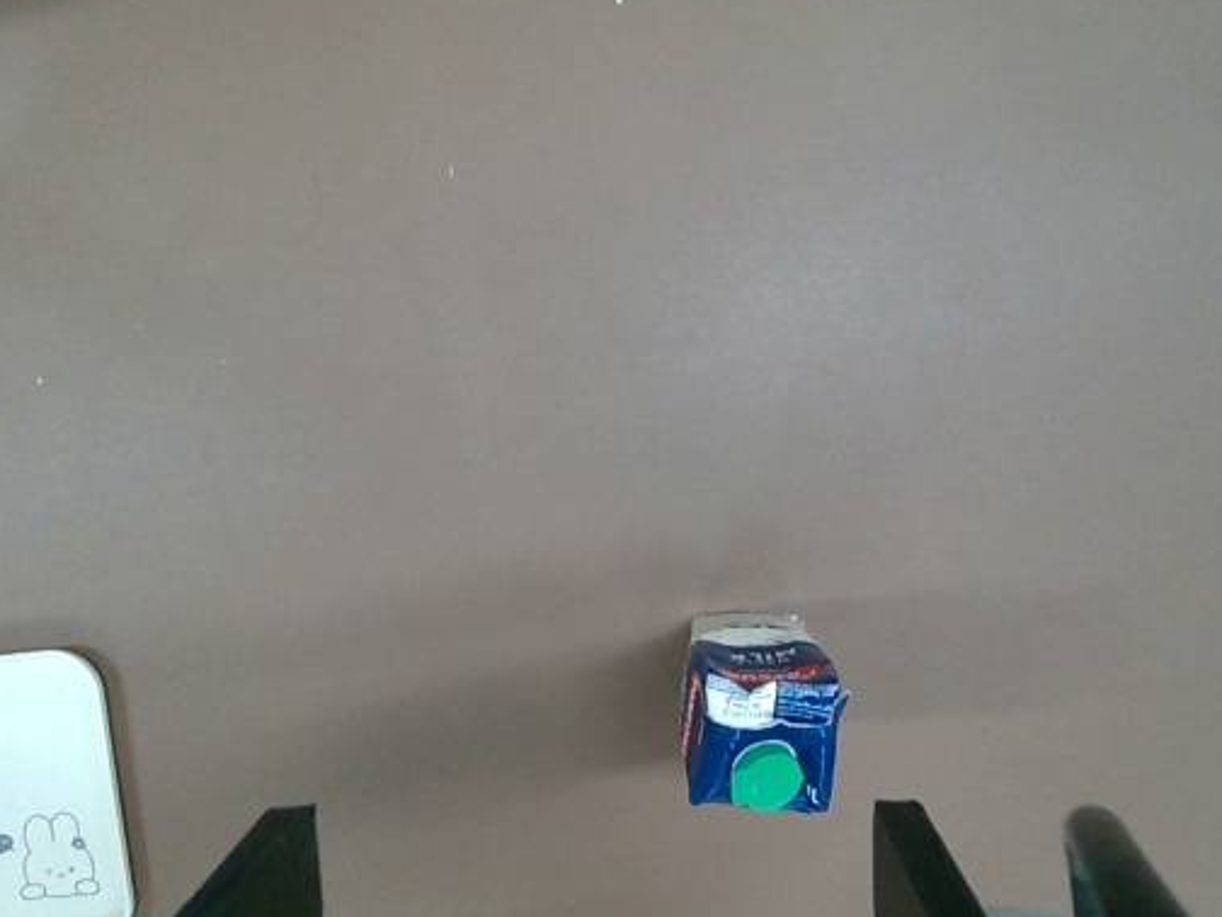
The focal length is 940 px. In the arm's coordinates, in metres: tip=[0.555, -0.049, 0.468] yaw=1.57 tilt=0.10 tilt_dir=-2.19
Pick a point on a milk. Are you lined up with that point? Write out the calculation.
Milk: at (760, 728)
Where the gripper would land: (694, 526)
Gap right in the picture ≈ 0.037 m
Gap up in the picture ≈ -0.067 m
Picture right, in the arm's axes = (cos(yaw), sin(yaw)) = (cos(1.57), sin(1.57)) = (0.001, 1.000)
Picture up, in the arm's axes = (-sin(yaw), cos(yaw)) = (-1.000, 0.001)
Move = gap right × picture right + gap up × picture up = 0.037 × (0.001, 1.000) + (-0.067) × (-1.000, 0.001) = (0.067, 0.037) m
Goal = tip + move = (0.555, -0.049) + (0.067, 0.037) = (0.622, -0.012) m
Distance to move = √(0.067² + 0.037²) = 0.077 m
Lined up (within 0.02 m)? 0.077 ≥ 0.02, so no
